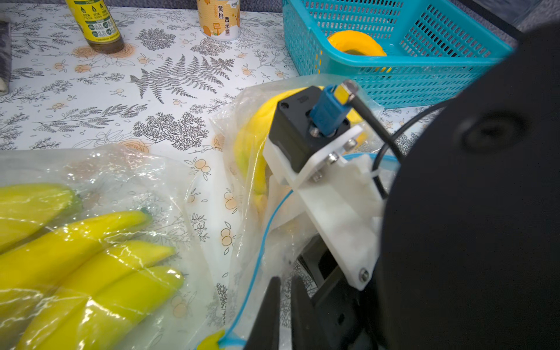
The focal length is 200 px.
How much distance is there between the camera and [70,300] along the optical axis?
11.8cm

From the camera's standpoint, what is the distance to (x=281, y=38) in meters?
0.41

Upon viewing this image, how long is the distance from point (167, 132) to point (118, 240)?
5.48 inches

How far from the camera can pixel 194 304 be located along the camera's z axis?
0.17 m

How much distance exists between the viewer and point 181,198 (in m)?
0.21

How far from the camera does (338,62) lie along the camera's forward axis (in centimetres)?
21.9

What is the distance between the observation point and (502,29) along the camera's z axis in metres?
0.42

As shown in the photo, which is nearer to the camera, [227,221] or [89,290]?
[89,290]

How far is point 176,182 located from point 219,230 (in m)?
0.07

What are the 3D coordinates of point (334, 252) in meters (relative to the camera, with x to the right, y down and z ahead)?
(0.026, 0.037, 0.099)

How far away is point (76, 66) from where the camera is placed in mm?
271

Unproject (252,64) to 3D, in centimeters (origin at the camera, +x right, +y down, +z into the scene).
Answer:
(-5.4, -18.0, 34.6)

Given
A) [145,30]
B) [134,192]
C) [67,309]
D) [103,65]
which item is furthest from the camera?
[145,30]

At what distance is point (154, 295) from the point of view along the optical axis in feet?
0.48

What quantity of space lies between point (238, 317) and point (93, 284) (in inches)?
4.04

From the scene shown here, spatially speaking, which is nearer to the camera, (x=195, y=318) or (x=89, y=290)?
(x=89, y=290)

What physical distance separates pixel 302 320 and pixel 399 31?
58.3 centimetres
